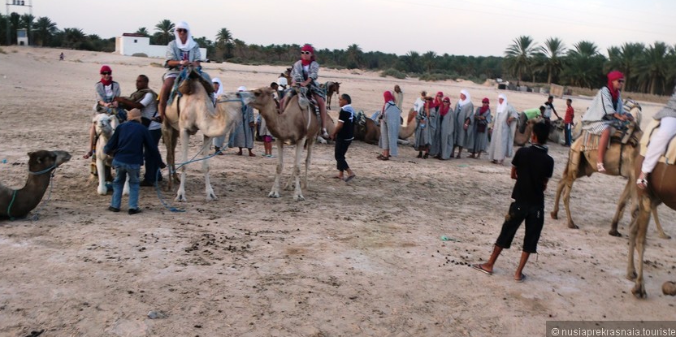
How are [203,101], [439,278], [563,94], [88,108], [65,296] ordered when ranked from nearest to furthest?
[65,296] < [439,278] < [203,101] < [88,108] < [563,94]

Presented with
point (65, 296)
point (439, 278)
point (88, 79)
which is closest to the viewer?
point (65, 296)

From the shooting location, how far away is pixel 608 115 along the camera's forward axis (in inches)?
350

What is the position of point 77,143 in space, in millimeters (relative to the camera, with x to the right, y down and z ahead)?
(-6293, -609, 13621)

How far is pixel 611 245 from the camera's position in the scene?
28.1 feet

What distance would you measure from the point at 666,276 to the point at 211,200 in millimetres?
6842

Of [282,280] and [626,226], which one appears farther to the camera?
[626,226]

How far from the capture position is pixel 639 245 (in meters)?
6.68

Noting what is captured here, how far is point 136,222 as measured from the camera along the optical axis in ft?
25.8

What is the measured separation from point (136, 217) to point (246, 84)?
3049 centimetres

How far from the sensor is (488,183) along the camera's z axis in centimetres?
1312

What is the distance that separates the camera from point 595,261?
770cm

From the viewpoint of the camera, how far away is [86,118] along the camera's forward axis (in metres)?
17.9

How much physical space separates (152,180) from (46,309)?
17.3 feet

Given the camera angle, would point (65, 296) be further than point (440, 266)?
No

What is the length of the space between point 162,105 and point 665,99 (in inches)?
2117

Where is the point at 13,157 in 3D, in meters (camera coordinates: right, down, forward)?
(-6.50, -0.21, 11.30)

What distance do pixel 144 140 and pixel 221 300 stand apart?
4.22 meters

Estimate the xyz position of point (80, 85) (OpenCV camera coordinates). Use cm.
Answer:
(-1309, -422, 2867)

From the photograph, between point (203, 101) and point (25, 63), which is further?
point (25, 63)

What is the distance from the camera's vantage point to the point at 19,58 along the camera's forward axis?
36.4 m

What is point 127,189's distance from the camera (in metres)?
9.44

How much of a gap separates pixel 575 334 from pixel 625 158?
4365 mm
